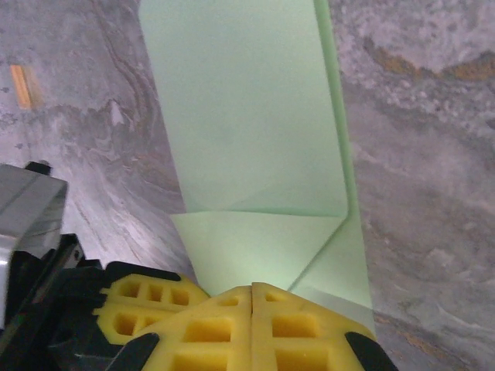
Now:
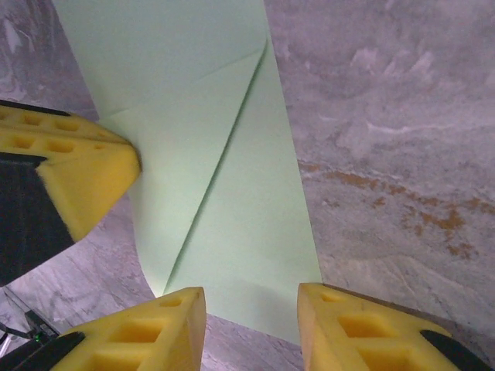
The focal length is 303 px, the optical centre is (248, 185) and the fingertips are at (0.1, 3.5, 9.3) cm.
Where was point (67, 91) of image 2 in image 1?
[158, 171]
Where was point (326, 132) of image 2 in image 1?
[397, 298]
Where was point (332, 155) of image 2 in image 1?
[401, 318]
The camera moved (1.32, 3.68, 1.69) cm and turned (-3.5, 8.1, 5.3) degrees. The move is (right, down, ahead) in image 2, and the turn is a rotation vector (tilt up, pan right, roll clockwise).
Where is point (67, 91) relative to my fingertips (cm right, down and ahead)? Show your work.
Same point in image 1: (158, 171)
Lens distortion: small
Without the rotation = (158, 171) rotated by (3.5, -8.1, -5.3) degrees = (107, 162)
Parallax in y = 162 − 91 = 71 px
Pixels from centre = 162 − 185 = -23 px
Depth = (focal length × move down − pixels from centre × move ahead) / parallax = (303 × 3.68 − (-23) × 1.69) / 71 = (1115.04 − (-38.87)) / 71 = 1153.91 / 71 = 16.3 cm
Right of the camera ≈ -9.9 cm
Down from the camera ≈ -5.1 cm
Offset = (right, down, depth) − fingertips = (-9.9, -5.1, 16.3) − (0.1, 3.5, 9.3) = (-10.0, -8.6, 7.0) cm
Between the fingers? no
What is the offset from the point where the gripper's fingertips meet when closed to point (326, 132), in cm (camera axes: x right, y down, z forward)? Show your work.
Same point in image 1: (397, 298)
Lens distortion: small
Without the rotation = (397, 298) rotated by (3.5, -8.1, -5.3) degrees = (353, 260)
Parallax in y = 260 − 132 = 128 px
Pixels from centre = 260 − 185 = 75 px
Depth = (focal length × move down − pixels from centre × move ahead) / parallax = (303 × 3.68 − 75 × 1.69) / 128 = (1115.04 − 126.75) / 128 = 988.29 / 128 = 7.7 cm
Right of the camera = (x − centre x) × depth / focal length = (326 − 248) × 7.7 / 303 = 2.0 cm
Down from the camera = (y − centre y) × depth / focal length = (132 − 185) × 7.7 / 303 = -1.3 cm
Offset = (right, down, depth) − fingertips = (2.0, -1.3, 7.7) − (0.1, 3.5, 9.3) = (1.9, -4.8, -1.6) cm
Between the fingers? no
